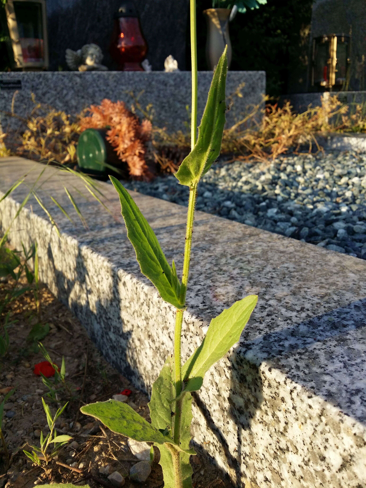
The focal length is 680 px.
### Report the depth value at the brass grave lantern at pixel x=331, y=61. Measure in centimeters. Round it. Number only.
272

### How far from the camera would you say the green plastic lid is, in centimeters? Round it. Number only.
175

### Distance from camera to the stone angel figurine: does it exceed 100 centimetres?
yes

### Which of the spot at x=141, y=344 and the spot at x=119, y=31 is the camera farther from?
spot at x=119, y=31

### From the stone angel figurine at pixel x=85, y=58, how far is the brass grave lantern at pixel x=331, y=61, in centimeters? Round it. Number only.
104

